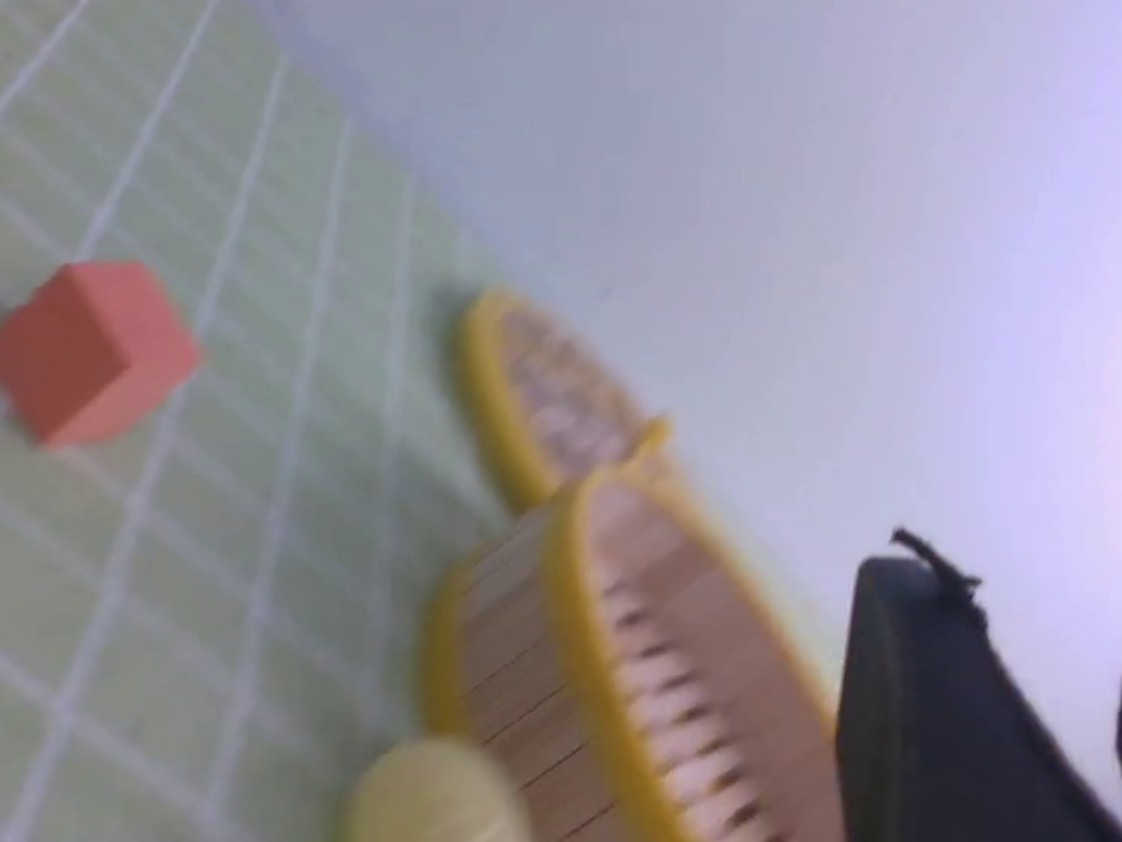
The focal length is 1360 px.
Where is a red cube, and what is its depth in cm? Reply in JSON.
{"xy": [94, 349], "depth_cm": 35.0}
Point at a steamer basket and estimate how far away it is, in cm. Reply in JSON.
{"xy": [610, 666], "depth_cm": 40.0}
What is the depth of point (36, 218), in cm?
42.7
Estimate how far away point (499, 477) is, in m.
0.60
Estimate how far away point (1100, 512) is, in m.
0.93
